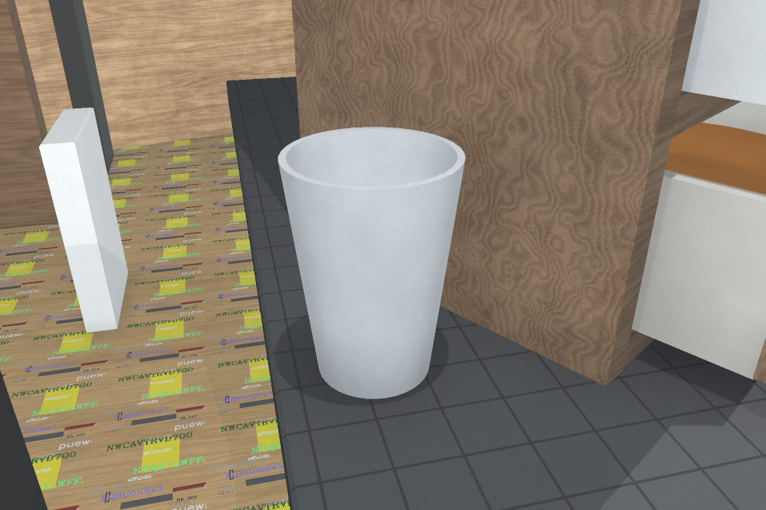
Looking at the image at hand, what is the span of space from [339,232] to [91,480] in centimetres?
131.7

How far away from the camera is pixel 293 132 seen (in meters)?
0.62

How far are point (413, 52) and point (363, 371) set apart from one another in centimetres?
14.7

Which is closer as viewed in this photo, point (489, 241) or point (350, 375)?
point (350, 375)

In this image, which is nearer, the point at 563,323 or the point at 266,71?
the point at 563,323

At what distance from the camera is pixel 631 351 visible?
30.4 cm

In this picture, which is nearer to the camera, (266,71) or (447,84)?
(447,84)

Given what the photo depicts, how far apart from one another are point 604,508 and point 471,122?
0.546 feet

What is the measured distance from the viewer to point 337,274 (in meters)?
0.25

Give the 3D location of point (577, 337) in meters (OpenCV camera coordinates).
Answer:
(0.087, 0.037, 0.295)

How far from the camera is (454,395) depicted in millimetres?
288

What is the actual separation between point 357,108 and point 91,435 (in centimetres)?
134.9

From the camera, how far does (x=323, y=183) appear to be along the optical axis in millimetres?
234

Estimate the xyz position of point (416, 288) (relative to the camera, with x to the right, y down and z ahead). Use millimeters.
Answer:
(13, 13, 259)

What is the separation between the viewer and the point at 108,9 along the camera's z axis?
9.479 ft

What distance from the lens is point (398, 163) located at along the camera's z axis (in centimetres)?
29.4

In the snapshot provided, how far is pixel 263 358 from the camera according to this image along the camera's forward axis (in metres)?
1.69

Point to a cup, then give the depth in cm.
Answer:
(373, 249), 24.3 cm
